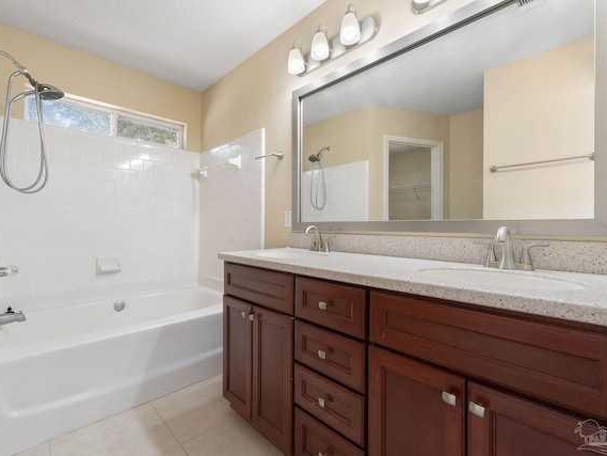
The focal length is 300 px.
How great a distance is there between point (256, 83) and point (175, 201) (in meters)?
1.38

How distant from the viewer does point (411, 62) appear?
5.02 feet

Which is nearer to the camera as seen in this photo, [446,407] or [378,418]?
[446,407]

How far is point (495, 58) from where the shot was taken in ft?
4.11

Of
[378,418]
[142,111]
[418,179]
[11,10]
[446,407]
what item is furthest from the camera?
[142,111]

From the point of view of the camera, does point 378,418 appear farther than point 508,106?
No

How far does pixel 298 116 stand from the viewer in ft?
6.72

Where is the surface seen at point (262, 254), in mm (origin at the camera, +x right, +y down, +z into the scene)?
(-252, 163, 1800)

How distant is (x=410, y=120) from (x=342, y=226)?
68 centimetres

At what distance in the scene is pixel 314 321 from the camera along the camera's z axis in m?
1.16

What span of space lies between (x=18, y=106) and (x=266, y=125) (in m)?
1.82

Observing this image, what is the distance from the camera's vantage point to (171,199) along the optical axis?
289 cm

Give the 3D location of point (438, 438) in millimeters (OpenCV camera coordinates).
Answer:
(370, 578, 826)

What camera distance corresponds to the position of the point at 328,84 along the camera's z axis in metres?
1.87

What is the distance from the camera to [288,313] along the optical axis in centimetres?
127

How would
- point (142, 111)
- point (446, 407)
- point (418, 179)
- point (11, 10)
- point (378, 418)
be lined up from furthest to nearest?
point (142, 111) > point (11, 10) > point (418, 179) > point (378, 418) > point (446, 407)

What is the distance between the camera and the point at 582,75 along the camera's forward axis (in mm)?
1059

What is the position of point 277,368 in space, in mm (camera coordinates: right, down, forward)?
(-117, 630, 1319)

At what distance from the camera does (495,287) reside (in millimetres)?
751

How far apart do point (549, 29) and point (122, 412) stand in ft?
8.94

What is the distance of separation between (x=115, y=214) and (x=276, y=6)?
6.80ft

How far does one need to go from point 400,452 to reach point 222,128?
8.93 feet

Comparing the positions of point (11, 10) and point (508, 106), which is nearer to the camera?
point (508, 106)
